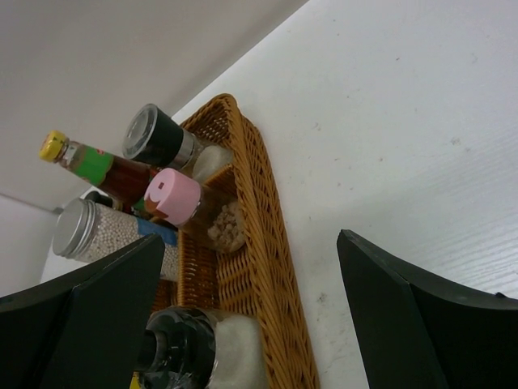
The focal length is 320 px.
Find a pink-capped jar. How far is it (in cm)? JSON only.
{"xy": [205, 212], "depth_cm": 31.6}
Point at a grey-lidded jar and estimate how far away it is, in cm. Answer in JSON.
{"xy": [155, 141], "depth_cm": 31.3}
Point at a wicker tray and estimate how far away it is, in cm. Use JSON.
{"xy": [238, 289], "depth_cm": 33.4}
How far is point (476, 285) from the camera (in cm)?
21.2
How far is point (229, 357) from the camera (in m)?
0.213
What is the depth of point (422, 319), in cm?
7.1
